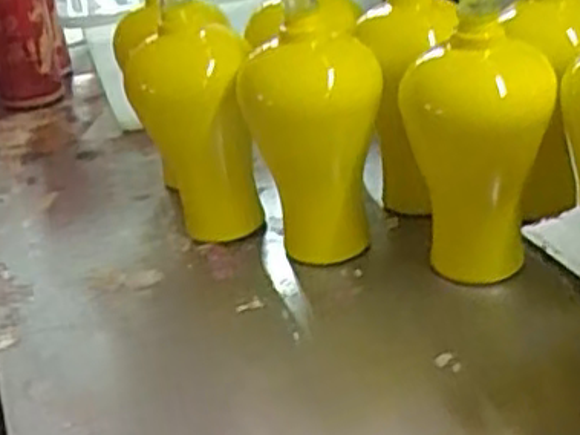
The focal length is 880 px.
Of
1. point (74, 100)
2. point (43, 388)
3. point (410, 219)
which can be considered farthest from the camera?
point (74, 100)

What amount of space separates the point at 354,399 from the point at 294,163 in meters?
0.21

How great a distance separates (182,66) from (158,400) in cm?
26.0

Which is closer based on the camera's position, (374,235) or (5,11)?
(374,235)

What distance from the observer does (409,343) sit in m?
0.62

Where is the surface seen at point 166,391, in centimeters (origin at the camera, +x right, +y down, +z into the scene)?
(-8.6, 12.1, 61.0)

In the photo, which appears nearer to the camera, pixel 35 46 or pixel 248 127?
pixel 248 127

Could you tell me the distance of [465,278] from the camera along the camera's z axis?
67.4 cm

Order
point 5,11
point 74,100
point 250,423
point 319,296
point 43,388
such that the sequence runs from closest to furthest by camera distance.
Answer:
1. point 250,423
2. point 43,388
3. point 319,296
4. point 5,11
5. point 74,100

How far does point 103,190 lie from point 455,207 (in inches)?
15.77

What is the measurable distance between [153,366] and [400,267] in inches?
8.62

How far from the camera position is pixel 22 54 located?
1.03 metres

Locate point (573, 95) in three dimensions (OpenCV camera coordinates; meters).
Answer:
(0.189, -0.081, 0.587)

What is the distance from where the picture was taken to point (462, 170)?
63.2 centimetres

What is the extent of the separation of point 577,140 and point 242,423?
0.29 m

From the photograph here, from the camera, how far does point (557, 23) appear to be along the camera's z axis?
0.67m

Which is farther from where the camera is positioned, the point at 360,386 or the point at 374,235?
the point at 374,235

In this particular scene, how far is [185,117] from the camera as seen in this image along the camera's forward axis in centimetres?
72.8

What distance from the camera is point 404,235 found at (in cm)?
75.1

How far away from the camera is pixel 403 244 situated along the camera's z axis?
2.434ft

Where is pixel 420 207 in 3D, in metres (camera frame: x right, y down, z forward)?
(0.113, -0.009, 0.767)

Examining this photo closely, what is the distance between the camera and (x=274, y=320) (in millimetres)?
663

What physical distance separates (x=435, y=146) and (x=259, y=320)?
185 mm
